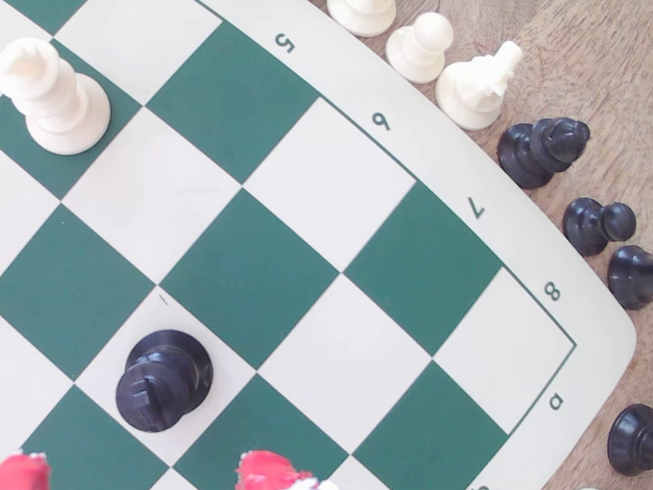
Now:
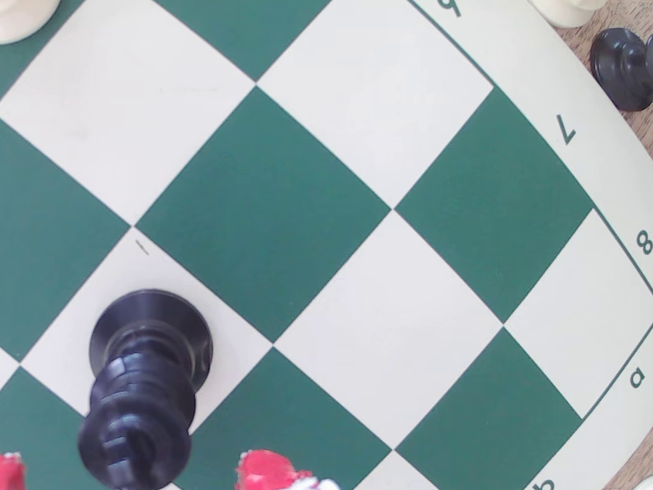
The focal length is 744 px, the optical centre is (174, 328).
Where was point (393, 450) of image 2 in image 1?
[350, 455]
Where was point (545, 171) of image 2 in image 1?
[460, 240]
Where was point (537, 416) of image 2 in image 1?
[468, 432]
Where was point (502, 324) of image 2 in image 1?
[431, 358]
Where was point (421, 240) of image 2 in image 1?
[363, 295]
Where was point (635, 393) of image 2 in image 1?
[556, 415]
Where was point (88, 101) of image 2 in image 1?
[128, 197]
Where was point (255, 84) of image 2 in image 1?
[241, 186]
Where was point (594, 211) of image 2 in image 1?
[503, 269]
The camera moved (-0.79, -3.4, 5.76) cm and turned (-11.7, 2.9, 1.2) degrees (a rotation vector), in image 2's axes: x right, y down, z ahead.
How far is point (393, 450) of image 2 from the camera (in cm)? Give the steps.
In image 1: (350, 455)
Lens distortion: too large to triangulate
Depth by eye ~ 15.6 cm
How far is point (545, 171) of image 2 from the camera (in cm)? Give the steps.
In image 1: (460, 240)
Lens distortion: too large to triangulate
Depth by eye ~ 13.9 cm
